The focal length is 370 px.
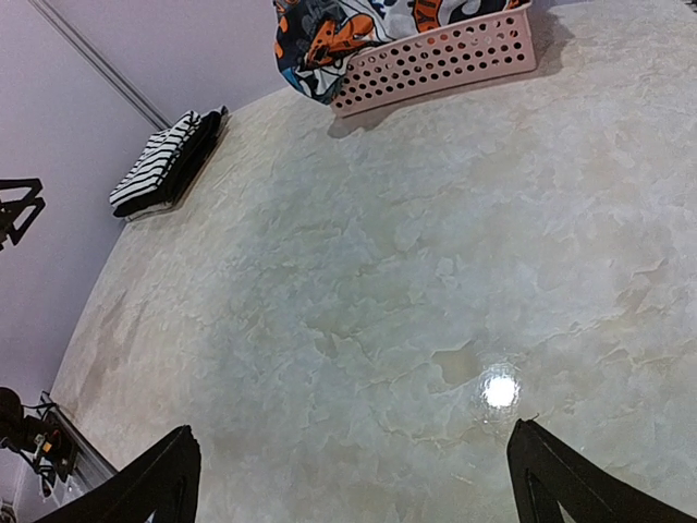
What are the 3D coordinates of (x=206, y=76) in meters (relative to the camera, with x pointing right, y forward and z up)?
(-0.320, 0.715, 0.406)

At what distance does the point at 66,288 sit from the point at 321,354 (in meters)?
0.705

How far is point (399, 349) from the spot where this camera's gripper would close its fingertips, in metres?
0.172

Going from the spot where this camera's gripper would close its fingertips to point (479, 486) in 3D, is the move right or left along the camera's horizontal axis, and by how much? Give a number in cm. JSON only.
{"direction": "right", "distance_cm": 7.5}

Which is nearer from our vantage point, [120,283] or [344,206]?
[344,206]

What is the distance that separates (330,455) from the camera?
0.240 metres

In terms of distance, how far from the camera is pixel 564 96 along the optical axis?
306 mm

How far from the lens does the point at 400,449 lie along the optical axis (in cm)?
22.0

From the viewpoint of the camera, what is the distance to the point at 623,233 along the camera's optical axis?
214mm

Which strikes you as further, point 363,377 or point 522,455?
point 363,377

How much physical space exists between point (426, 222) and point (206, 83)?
68.1 centimetres

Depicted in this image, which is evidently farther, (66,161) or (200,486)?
(66,161)

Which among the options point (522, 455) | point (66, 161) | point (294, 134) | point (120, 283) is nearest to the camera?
point (522, 455)

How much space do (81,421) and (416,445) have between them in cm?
53.0

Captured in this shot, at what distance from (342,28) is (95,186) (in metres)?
0.695

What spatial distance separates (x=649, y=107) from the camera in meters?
0.246

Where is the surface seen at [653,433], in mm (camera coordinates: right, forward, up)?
(170, 144, -97)

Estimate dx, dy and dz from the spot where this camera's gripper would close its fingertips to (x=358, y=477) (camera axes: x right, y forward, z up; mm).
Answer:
(4, 127, -93)

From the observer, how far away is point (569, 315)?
210mm

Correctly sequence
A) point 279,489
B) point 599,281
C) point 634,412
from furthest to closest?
point 279,489, point 599,281, point 634,412

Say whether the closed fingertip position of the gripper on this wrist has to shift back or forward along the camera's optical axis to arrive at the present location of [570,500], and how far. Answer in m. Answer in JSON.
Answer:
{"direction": "back", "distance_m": 0.033}

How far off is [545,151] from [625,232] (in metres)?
0.107

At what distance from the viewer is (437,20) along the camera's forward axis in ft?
1.130

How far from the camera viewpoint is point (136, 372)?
418mm

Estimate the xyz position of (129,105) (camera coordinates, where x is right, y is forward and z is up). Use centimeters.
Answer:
(-58.0, 79.8, 40.6)

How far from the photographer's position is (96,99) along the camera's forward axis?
28.13 inches

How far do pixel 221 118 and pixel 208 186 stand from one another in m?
0.218
